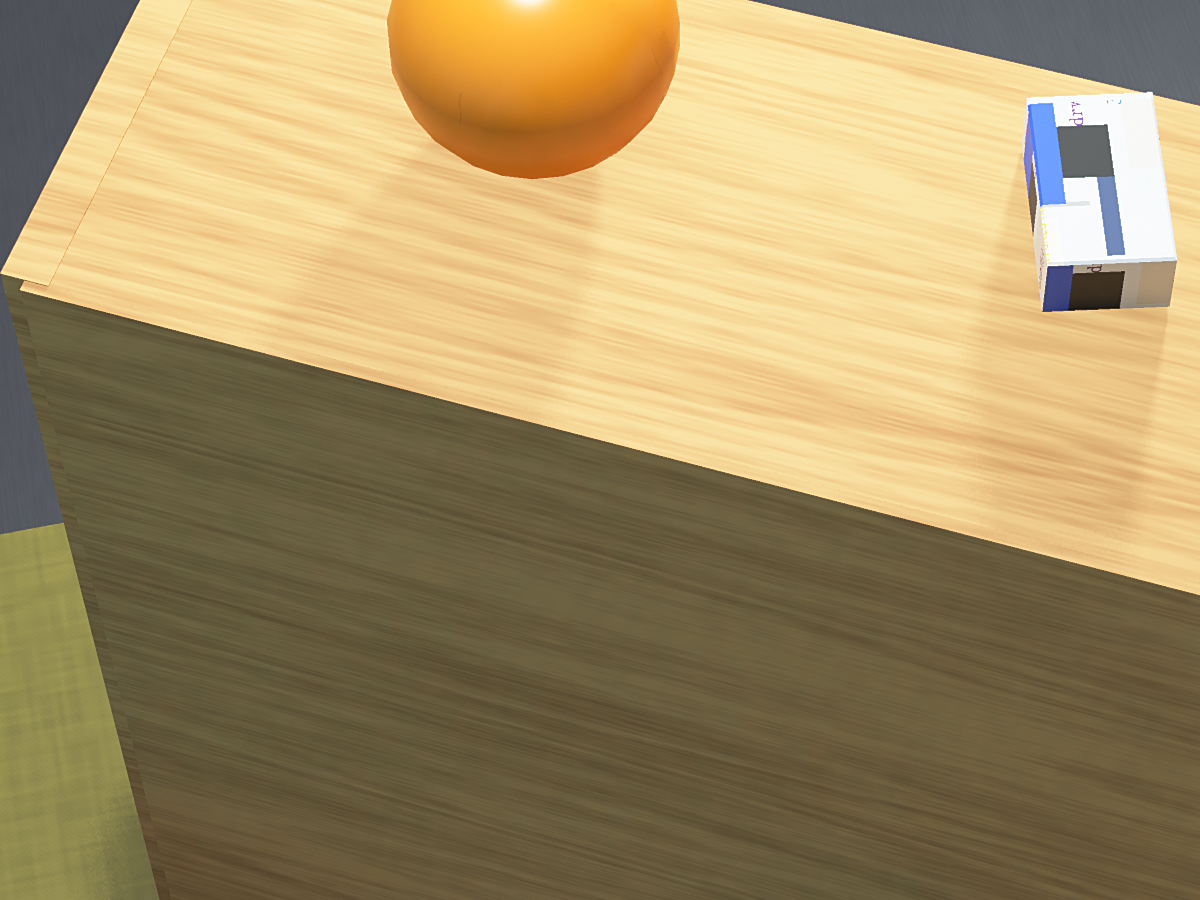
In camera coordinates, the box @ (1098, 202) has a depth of 111 cm.
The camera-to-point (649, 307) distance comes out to 112 cm.
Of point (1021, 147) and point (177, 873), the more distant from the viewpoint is point (177, 873).
